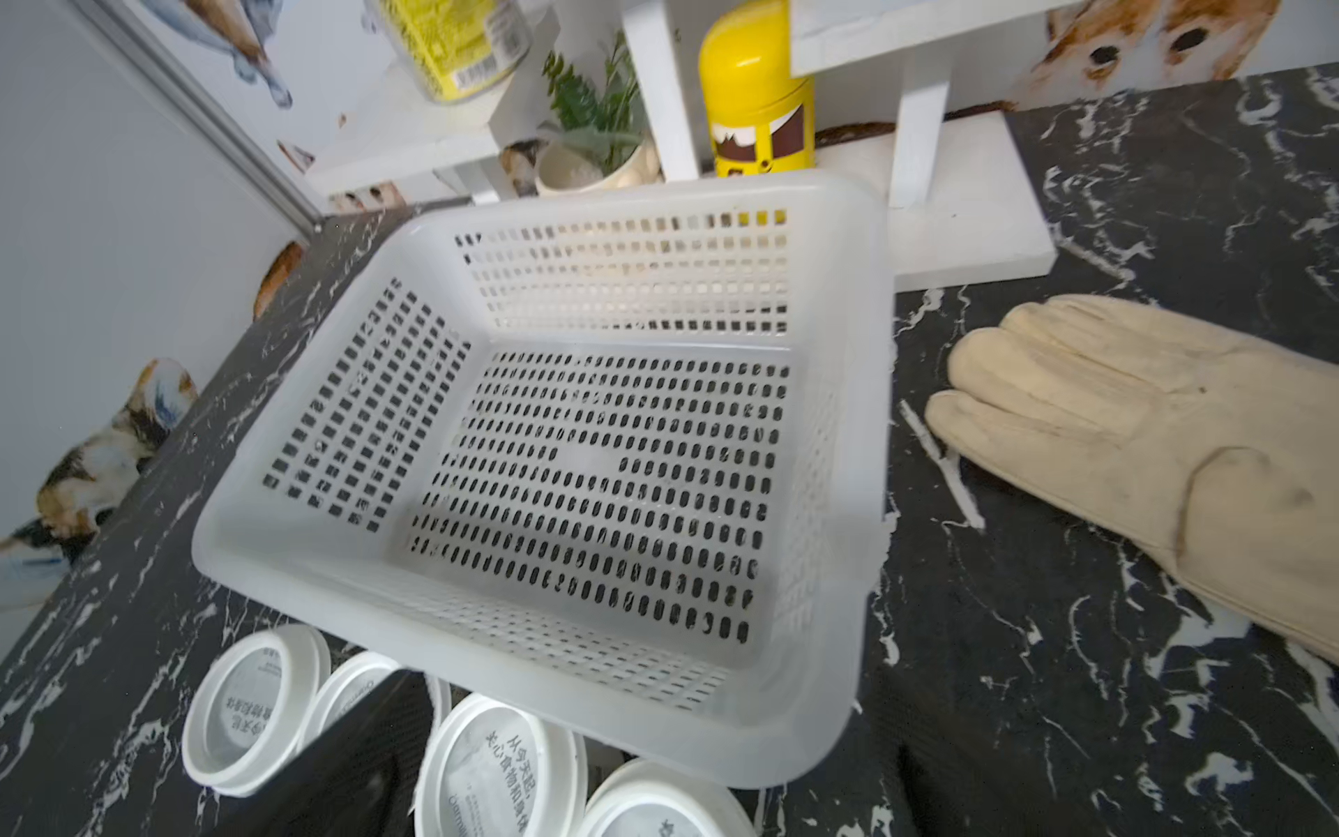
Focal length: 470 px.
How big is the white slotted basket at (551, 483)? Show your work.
True span ≈ 26.3 cm
Edge pixels: (494, 697), (681, 184)
Span in pixels = √((681 - 494)² + (697 - 184)²) = 546 px
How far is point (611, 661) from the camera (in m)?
0.207
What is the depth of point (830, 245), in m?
0.256
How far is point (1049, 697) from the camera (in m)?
0.204
